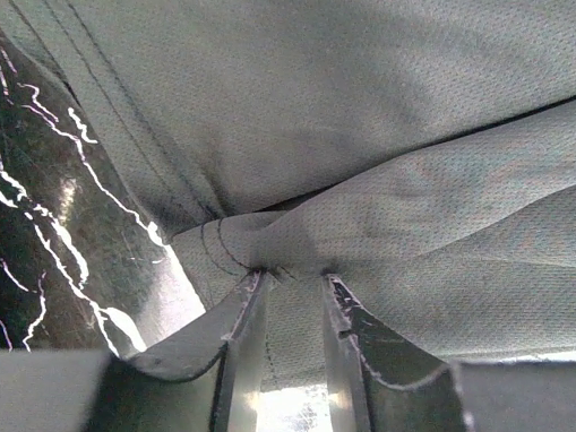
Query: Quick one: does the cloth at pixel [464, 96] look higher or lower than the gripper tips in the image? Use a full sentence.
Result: In the image, the cloth at pixel [464, 96] appears higher than the gripper tips.
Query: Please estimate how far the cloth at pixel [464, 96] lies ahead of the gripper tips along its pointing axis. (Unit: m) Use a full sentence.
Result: The fingertips would draw even with the cloth at pixel [464, 96] after a forward move of 0.028 m.
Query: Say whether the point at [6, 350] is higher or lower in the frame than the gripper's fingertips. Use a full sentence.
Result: In the frame, the point at [6, 350] appears lower than the gripper's fingertips.
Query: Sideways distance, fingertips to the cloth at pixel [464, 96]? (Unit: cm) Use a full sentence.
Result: To be in line with the cloth at pixel [464, 96], the fingertips should slide 4.9 cm to the right.
